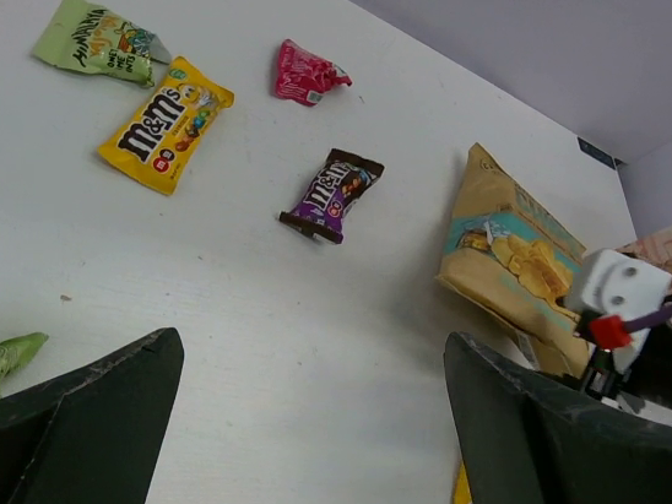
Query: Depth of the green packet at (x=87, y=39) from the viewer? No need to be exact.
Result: 40 centimetres
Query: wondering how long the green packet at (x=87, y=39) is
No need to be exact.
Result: 9 centimetres
